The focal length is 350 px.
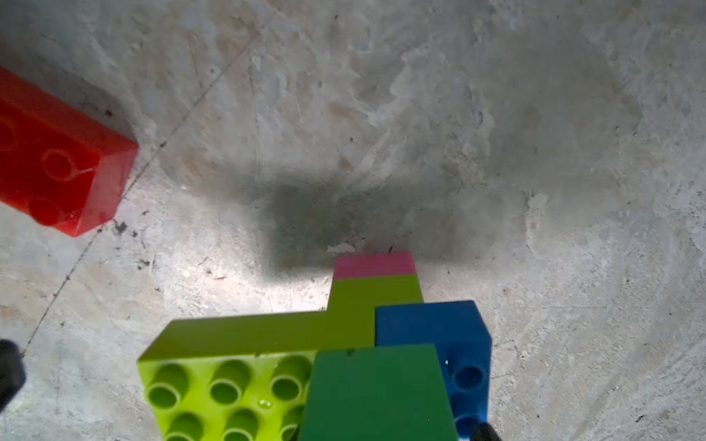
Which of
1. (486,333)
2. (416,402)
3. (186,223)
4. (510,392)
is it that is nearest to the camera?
(416,402)

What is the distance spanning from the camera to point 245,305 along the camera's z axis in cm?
15.5

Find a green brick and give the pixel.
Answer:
(380, 420)

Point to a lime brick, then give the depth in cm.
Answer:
(225, 400), 10.0 cm

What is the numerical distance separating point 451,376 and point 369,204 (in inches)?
2.68

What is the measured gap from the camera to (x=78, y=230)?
0.416 feet

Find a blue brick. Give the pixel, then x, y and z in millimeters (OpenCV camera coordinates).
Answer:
(438,328), at (25, 29, 99)

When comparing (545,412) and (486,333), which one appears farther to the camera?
(545,412)

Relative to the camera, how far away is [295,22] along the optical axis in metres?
0.123

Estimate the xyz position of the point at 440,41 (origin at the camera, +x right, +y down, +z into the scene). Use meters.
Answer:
(0.031, -0.057, 0.123)

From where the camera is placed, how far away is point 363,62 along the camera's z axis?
12.6 cm

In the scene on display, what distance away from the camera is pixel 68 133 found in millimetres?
118

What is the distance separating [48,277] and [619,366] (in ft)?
0.847

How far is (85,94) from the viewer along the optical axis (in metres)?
0.132

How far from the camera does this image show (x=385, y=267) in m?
0.136

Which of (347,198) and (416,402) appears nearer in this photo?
(416,402)

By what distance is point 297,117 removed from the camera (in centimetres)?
13.2

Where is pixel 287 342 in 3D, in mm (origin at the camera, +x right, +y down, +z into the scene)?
(-18, 33, 101)

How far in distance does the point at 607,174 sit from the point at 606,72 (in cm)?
3.6

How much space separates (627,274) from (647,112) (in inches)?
2.57
